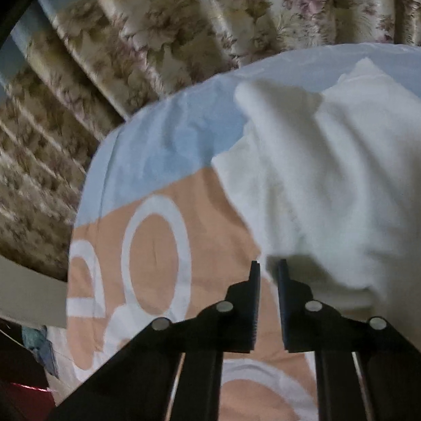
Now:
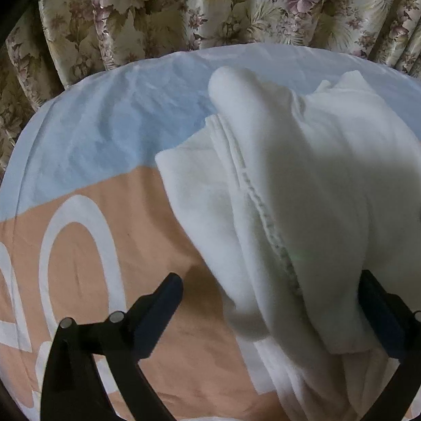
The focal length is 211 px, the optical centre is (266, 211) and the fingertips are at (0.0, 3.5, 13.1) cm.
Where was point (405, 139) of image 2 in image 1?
[416, 113]
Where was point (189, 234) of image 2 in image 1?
[241, 210]
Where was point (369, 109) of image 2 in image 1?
[377, 91]
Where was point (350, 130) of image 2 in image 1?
[361, 115]
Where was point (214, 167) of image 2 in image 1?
[256, 159]
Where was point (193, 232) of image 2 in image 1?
[243, 207]
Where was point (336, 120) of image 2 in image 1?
[347, 108]
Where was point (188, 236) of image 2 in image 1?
[241, 213]
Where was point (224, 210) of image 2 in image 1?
[261, 192]
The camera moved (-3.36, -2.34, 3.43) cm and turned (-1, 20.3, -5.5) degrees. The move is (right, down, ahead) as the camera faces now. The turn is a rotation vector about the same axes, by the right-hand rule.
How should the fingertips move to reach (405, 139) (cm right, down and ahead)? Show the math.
Match in image 1: (416, 113)
Lens distortion: too large to triangulate
Depth ~ 14.6 cm
Right of the camera ~ 12.0 cm
Down from the camera ~ -6.2 cm
From the fingertips = (right, down, depth) - fingertips = (12.0, -6.2, 14.6) - (0.0, 3.5, 13.1) = (12.0, -9.7, 1.5) cm
Would closing now pinch that exact spot? no
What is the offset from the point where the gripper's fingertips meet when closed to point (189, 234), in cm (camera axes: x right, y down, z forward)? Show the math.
Match in image 1: (241, 210)
Lens distortion: small
With the camera's turn undone = (241, 210) rotated by (1, -20.3, 5.5) degrees = (159, 199)
Disparity in y = 199 - 234 = -35 px
Pixels from centre = 199 - 211 = -12 px
Depth = (focal length * move down - pixels from centre * move ahead) / disparity = (211 * (-2.34) - (-12) * 3.43) / (-35) = (-493.74 - (-41.16)) / (-35) = -452.58 / (-35) = 12.9 cm
Right of the camera ~ -5.0 cm
Down from the camera ~ 1.5 cm
From the fingertips = (right, down, depth) - fingertips = (-5.0, 1.5, 12.9) - (0.0, 3.5, 13.1) = (-5.0, -2.0, -0.2) cm
Would closing now pinch that exact spot? no
